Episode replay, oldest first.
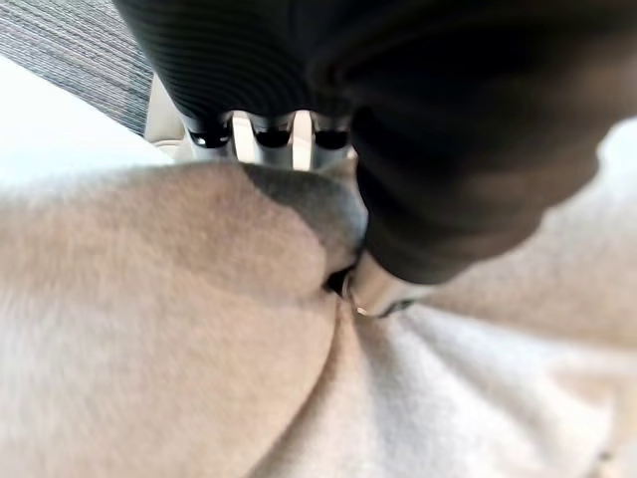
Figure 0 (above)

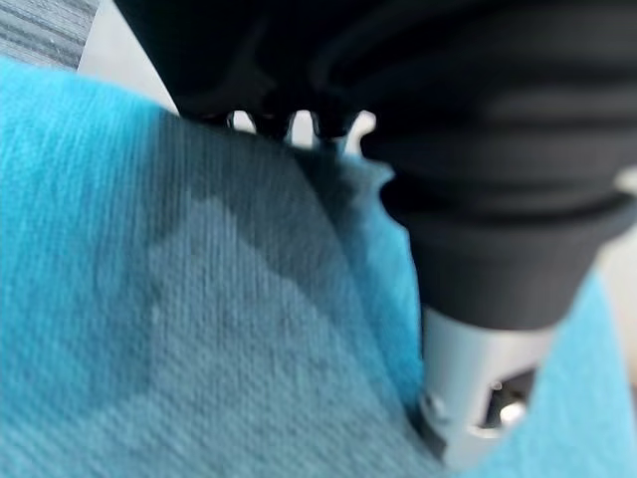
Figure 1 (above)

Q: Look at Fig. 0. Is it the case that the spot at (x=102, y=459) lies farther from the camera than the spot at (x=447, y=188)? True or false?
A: True.
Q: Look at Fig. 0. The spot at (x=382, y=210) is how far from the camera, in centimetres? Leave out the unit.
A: 6.9
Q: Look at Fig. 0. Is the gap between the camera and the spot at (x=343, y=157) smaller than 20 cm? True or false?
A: True.
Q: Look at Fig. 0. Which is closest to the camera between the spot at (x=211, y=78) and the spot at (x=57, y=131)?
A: spot at (x=211, y=78)
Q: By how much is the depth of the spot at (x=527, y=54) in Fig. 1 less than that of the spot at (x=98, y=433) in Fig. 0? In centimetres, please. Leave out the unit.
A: 4.7
